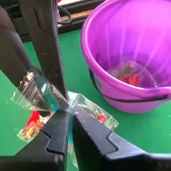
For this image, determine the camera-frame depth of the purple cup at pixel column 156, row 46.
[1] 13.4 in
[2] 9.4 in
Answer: [1] 13.4 in
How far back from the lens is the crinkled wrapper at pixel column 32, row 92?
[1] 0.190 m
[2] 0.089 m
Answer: [2] 0.089 m
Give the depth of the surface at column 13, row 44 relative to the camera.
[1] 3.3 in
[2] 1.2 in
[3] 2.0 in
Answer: [1] 3.3 in
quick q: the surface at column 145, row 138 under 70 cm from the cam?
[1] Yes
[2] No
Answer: [1] Yes
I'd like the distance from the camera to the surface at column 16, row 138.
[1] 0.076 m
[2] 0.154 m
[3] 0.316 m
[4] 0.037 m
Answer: [3] 0.316 m
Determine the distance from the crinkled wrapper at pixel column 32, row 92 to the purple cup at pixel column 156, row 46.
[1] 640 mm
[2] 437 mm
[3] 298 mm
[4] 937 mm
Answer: [3] 298 mm
